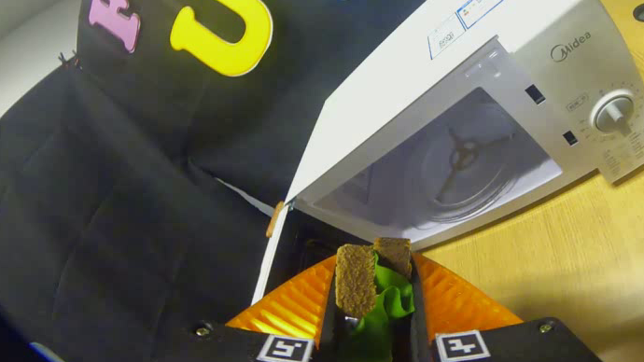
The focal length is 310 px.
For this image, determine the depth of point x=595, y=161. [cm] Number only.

20

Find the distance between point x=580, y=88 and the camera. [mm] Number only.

152

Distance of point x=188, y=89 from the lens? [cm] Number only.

88

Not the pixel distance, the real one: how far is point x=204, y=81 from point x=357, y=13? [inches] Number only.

21

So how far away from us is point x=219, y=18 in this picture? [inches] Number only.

26

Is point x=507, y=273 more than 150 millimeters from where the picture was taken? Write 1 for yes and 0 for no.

1

